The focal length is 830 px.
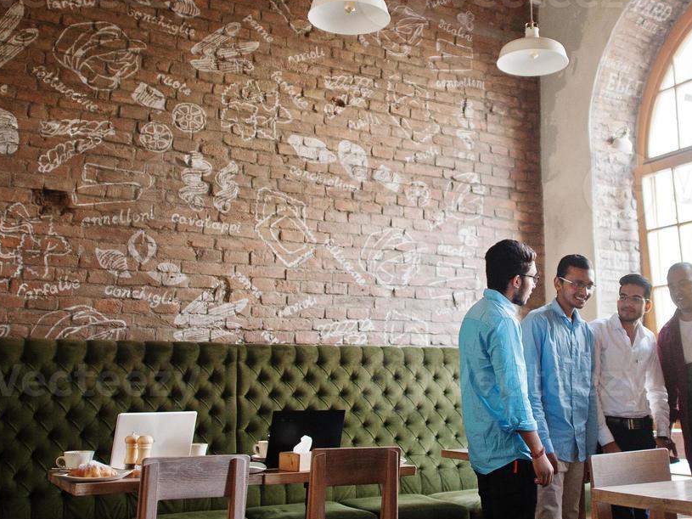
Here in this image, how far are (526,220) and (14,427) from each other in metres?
4.26

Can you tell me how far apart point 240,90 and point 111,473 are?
3077 millimetres

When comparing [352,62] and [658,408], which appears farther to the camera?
[352,62]

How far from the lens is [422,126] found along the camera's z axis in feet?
22.1

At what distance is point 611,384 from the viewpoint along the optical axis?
15.0 feet

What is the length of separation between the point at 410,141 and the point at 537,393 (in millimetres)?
3177

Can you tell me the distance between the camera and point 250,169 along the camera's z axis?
603 cm

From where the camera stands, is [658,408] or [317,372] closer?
[658,408]

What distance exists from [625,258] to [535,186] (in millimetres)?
1050

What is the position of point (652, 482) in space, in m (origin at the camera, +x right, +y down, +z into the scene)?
(1.19, 0.87, 3.16)

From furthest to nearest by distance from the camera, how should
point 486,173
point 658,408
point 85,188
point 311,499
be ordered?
point 486,173
point 85,188
point 658,408
point 311,499

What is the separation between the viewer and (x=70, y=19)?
5658mm

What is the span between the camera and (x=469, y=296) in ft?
22.1

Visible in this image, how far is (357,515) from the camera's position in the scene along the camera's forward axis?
4.95m

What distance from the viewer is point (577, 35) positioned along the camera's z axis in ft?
22.7

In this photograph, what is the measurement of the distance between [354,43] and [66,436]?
350 centimetres

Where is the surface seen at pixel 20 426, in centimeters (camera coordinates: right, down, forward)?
(-179, 92, 495)

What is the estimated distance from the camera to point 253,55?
6159 millimetres

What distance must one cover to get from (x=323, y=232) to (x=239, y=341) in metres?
1.01

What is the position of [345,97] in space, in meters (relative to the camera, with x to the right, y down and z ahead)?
(0.00, -1.26, 6.46)

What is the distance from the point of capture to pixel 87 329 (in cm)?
544

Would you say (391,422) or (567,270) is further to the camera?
(391,422)

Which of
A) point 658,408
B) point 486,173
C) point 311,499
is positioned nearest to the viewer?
point 311,499
